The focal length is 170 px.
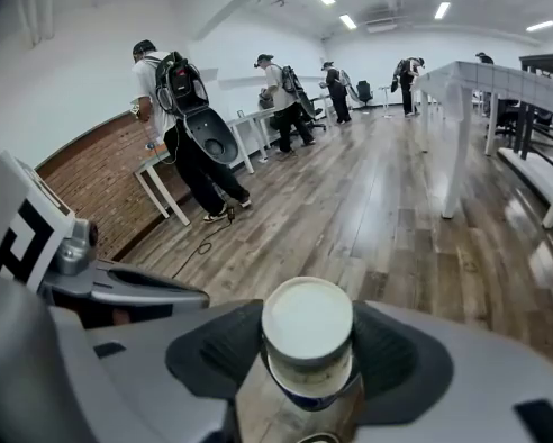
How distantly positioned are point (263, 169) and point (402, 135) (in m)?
2.05

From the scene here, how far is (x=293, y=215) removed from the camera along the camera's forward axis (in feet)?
3.94

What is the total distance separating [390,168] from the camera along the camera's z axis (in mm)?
1240

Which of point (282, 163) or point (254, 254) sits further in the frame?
point (282, 163)

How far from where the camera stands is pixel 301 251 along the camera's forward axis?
90.0 centimetres

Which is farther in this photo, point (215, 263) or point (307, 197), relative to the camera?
point (307, 197)

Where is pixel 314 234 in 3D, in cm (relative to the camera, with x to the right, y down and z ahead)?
(21.6, 7.6, 96.5)

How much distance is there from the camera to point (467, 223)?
0.55 m

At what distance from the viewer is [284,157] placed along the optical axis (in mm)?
2473

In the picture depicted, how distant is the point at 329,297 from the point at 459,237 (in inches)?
37.09

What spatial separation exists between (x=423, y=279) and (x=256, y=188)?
5.500ft

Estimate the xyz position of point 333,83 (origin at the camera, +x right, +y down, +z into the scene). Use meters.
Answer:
(1.149, -3.107, 3.037)

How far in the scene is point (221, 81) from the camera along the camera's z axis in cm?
235.8

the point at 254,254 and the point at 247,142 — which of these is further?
the point at 247,142

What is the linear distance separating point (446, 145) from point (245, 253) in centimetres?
231.6

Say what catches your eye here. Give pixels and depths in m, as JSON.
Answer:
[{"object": "small white cylindrical container", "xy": [307, 328], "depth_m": 0.082}]

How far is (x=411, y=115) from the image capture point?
2.75 metres

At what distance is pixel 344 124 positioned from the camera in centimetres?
344.5
